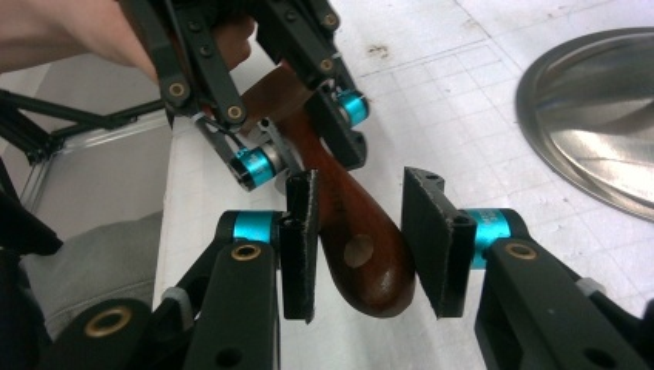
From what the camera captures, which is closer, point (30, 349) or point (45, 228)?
point (30, 349)

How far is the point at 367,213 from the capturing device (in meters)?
0.089

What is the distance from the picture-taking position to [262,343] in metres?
0.047

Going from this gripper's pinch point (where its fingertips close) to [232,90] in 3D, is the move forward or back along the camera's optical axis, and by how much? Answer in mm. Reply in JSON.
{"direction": "forward", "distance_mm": 18}

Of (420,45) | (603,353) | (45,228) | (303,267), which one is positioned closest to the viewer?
(603,353)

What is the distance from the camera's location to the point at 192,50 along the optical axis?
4.99 inches

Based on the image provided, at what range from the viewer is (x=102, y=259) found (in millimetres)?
258

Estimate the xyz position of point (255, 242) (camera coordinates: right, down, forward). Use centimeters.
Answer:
(-1.5, 1.2, 7.0)

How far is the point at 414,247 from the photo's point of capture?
8.5 centimetres

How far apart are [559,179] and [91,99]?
1841 mm

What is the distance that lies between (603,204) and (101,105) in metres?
1.772

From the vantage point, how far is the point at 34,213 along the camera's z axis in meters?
1.153

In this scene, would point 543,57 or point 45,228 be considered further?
point 45,228

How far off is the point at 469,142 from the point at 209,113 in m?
0.143

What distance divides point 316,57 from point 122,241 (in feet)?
0.743

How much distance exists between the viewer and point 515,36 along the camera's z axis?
9.34 inches

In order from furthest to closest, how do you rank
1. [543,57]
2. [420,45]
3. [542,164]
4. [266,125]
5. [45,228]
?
1. [45,228]
2. [420,45]
3. [543,57]
4. [542,164]
5. [266,125]

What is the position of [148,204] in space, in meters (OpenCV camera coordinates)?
(-0.565, 0.064, 1.058)

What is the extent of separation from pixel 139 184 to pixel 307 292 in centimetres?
121.8

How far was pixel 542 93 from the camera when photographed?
0.198 metres

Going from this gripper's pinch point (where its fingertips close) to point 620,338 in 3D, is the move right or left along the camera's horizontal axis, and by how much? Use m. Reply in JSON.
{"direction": "right", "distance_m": 0.033}

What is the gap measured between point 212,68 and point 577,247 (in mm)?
174

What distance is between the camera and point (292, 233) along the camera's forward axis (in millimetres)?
72

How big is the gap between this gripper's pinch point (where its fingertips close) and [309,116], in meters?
0.064

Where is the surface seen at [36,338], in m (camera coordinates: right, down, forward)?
(-0.203, 0.108, 0.233)

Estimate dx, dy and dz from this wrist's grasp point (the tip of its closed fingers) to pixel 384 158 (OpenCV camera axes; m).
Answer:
(0.025, -0.022, 0.088)

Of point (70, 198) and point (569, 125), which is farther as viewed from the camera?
point (70, 198)
